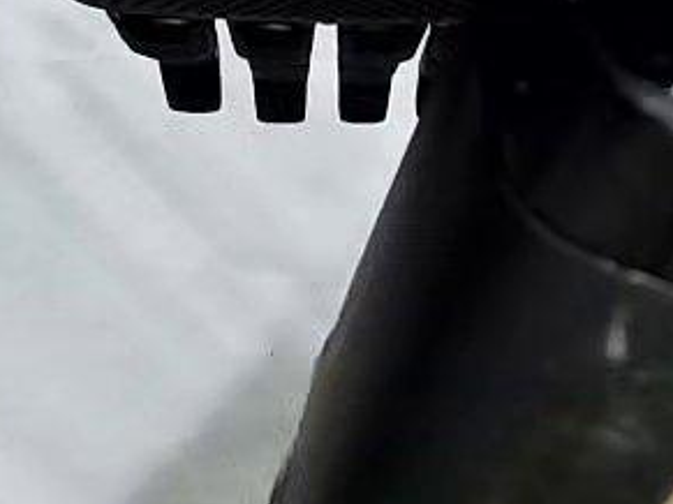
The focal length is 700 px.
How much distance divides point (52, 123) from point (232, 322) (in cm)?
33.4

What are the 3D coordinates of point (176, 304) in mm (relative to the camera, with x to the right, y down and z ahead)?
(-191, 61, 852)

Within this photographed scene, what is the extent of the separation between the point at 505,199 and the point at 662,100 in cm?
1.4

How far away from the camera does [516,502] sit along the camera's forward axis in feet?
0.248

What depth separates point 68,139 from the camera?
86.9cm

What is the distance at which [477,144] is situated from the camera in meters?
0.059

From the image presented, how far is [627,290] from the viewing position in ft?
0.191

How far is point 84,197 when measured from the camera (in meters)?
0.845

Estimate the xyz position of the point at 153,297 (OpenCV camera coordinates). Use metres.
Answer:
(-0.215, 0.051, 0.837)

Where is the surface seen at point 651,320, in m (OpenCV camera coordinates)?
(0.027, 0.006, 0.060)

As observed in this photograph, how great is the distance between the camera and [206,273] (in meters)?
0.896

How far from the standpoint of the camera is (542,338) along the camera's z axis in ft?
0.207

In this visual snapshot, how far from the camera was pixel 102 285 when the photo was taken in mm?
806

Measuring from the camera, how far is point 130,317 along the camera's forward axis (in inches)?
31.79
